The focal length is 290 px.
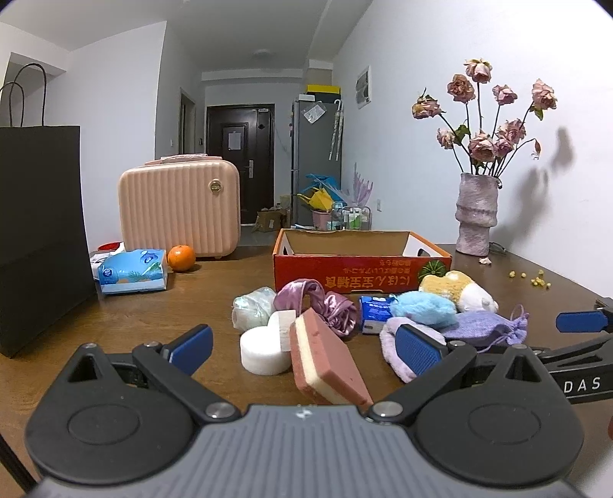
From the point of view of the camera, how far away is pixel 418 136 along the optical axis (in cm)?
144.2

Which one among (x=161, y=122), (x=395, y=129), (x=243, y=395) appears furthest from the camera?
(x=161, y=122)

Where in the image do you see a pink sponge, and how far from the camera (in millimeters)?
[325, 357], 219 millimeters

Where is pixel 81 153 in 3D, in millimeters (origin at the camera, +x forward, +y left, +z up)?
(2253, 2434, 1115)

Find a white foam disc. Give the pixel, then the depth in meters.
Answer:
(261, 349), 0.290 meters

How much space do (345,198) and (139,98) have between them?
2.376 meters

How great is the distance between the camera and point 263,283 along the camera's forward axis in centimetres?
54.7

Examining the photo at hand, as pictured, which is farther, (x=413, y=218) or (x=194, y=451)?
(x=413, y=218)

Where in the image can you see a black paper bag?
(38, 230)

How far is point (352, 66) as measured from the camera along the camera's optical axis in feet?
8.137

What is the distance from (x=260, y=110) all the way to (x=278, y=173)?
1192 mm

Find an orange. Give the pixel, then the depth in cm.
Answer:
[182, 258], 58.2 cm

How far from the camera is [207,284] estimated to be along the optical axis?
53.8cm

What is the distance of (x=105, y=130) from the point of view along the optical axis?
225.2 cm

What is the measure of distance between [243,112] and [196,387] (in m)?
5.168

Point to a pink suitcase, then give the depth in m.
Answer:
(180, 208), 0.621 m

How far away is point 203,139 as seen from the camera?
441.4 cm

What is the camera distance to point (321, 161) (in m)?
3.162

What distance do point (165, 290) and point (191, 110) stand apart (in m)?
4.165

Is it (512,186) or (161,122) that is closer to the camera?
(512,186)

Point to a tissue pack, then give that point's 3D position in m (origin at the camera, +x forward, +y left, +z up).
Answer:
(132, 270), at (0.460, 0.318, -0.025)

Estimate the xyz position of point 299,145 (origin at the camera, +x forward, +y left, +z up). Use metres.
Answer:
(3.074, 0.064, 1.250)

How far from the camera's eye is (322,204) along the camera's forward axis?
112.00 inches
